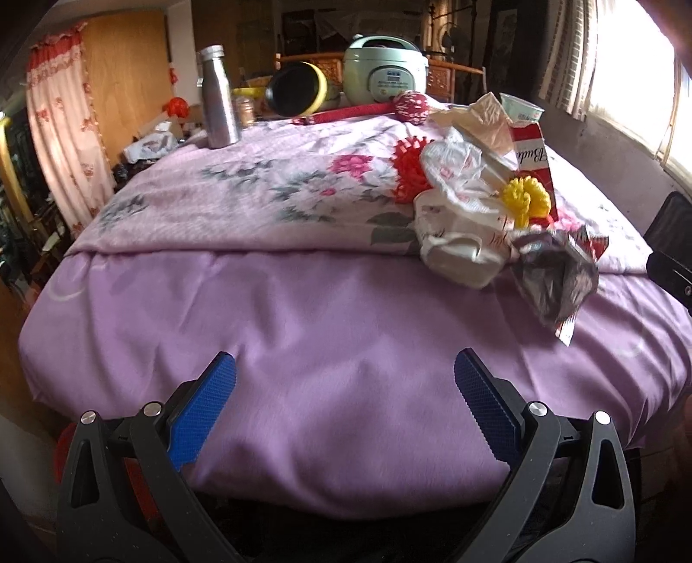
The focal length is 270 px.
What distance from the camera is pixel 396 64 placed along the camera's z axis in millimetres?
452

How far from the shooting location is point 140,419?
53mm

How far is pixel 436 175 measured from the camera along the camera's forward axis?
6.46 inches

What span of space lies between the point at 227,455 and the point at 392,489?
0.081 metres

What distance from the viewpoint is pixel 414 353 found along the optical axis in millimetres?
146

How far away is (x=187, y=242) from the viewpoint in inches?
8.45

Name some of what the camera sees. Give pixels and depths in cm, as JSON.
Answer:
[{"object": "yellow-rimmed lid", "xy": [299, 89], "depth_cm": 50.5}, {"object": "squashed white carton", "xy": [459, 256], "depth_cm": 16.9}, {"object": "steel bottle", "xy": [219, 104], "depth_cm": 37.4}, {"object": "purple-covered table", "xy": [303, 312], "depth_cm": 17.0}]

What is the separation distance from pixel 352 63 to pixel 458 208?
21.38 inches

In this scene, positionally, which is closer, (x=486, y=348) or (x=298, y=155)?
(x=486, y=348)

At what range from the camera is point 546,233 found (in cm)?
14.3

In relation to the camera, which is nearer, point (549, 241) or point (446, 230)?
point (549, 241)

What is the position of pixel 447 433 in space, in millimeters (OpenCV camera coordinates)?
(51, 78, 110)

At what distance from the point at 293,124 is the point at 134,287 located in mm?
457

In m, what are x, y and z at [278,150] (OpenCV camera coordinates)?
(-0.105, -0.198, 0.373)

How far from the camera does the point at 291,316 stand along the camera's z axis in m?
0.168

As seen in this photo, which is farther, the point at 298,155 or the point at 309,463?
the point at 298,155

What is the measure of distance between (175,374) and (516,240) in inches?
9.89

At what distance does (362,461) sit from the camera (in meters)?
0.103
